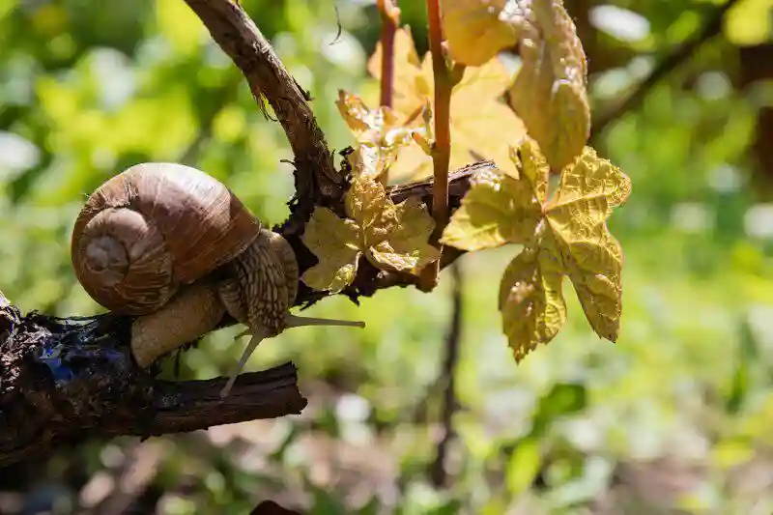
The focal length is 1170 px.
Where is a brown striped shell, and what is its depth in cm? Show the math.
Pixel: (156, 234)
Opposite edges: (74, 269), (239, 201)
Apparent size = √((239 − 74)² + (269 − 201)²) = 178 px
Actual size ≈ 3.8 cm
Distance = focal length × actual size ÷ apparent size = 1170 × 3.8 ÷ 178 = 25.0 cm
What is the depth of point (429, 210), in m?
0.258
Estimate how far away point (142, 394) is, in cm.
25.0
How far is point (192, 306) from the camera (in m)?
0.259
